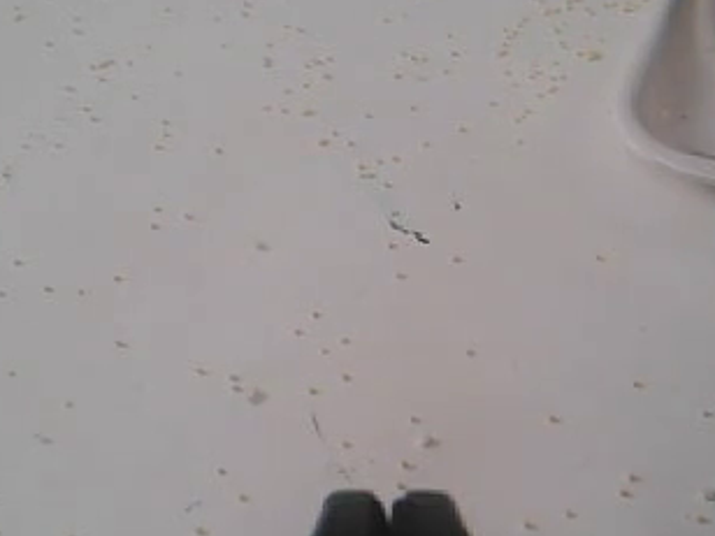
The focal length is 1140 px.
Of the spot at column 525, row 12 and the spot at column 29, row 483, the camera is closer to the spot at column 29, row 483.
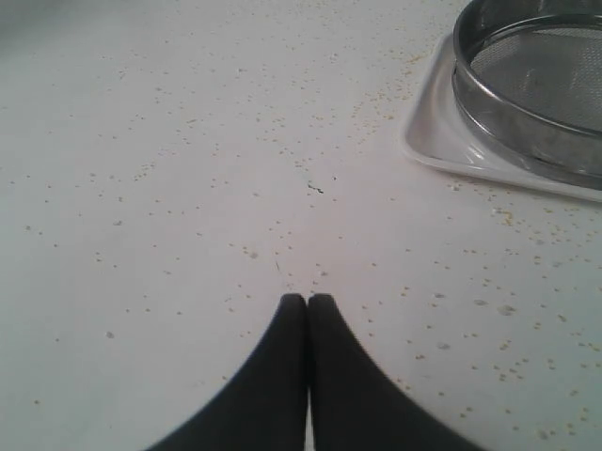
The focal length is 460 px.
Of the spot at column 249, row 295 and the spot at column 410, row 86, the camera is closer to the spot at column 249, row 295.
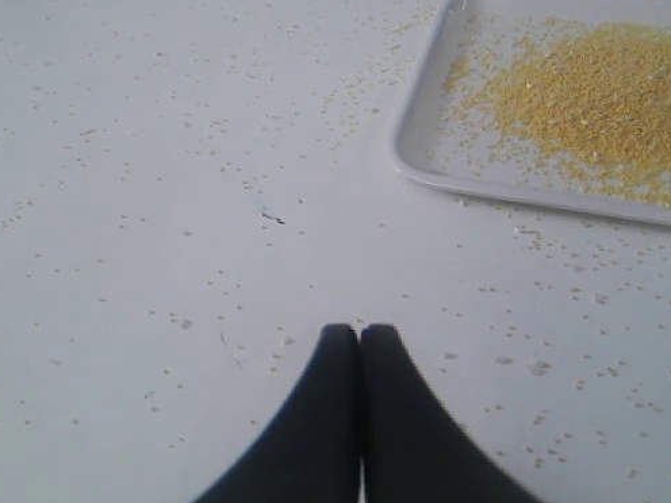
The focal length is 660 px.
Of the spot at column 528, row 52 and the spot at column 411, row 271, the camera is closer to the spot at column 411, row 271.
